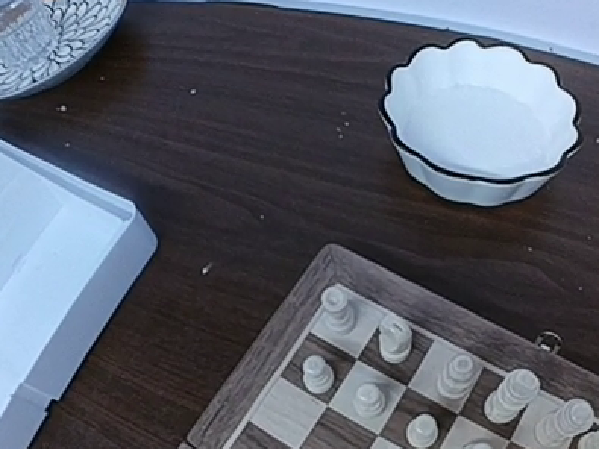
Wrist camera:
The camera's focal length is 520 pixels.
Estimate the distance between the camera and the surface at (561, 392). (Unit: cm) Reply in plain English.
23.7 cm, roughly.
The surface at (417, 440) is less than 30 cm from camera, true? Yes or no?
yes
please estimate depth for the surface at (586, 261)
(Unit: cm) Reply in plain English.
Approximately 30.0 cm.
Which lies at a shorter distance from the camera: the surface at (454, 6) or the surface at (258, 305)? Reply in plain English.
It's the surface at (258, 305).
